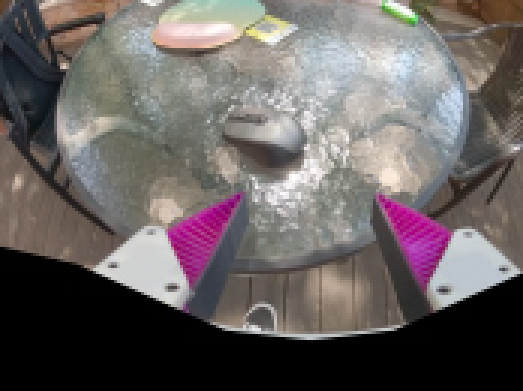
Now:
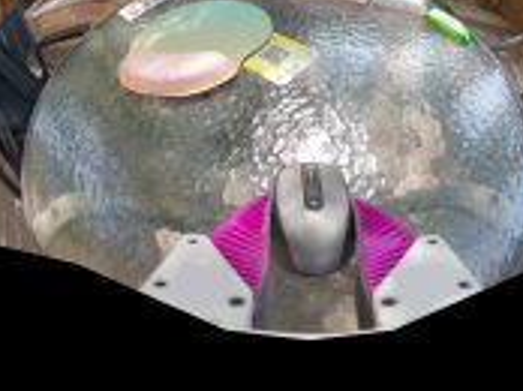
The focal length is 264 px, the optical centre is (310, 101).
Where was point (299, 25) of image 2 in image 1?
[284, 10]
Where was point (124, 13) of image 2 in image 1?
[147, 1]
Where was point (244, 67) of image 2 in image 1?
[246, 34]
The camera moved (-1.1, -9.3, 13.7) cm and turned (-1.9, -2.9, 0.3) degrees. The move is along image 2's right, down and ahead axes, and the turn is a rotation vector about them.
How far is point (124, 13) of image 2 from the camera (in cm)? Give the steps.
In image 1: (147, 1)
Lens distortion: too large to triangulate
Depth by eye ≈ 42.0 cm
